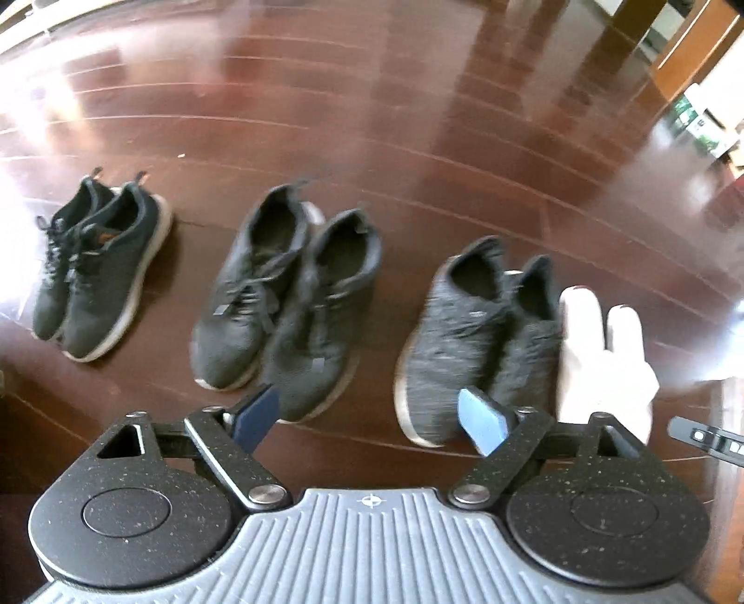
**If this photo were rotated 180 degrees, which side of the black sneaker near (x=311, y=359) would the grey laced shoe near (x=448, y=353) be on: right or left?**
left

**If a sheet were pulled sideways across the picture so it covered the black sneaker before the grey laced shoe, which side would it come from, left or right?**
left

